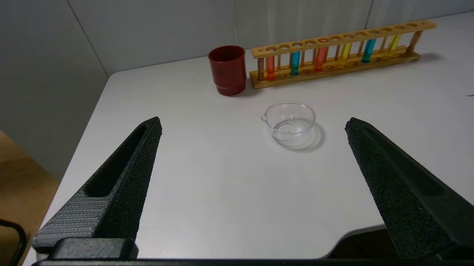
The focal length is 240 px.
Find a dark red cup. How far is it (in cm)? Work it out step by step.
Position in the image: (227, 69)
Edge pixels: (226, 45), (228, 96)
Size in pixels = sqrt((228 - 226)^2 + (96 - 45)^2) = 51 px
Physical size: about 11.6 cm
Depth = focal length * physical size / size in pixels = 240 * 11.6 / 51 = 54.6 cm
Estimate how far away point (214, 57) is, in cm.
54.3
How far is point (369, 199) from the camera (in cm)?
33.3
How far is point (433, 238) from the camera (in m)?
0.066
